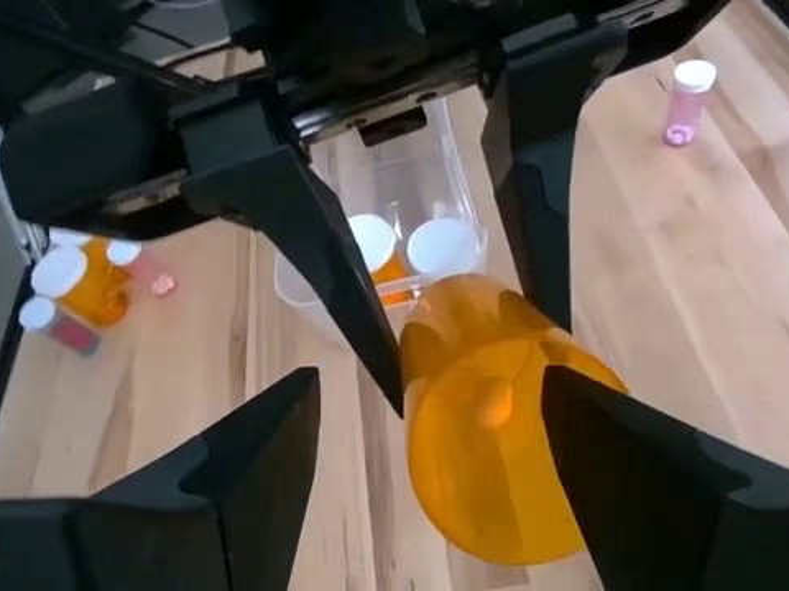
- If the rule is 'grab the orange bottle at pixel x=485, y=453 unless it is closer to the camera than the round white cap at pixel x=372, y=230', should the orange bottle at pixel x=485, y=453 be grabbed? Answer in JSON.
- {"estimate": "no"}
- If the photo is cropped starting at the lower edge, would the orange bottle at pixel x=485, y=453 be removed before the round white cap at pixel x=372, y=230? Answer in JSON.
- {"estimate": "yes"}
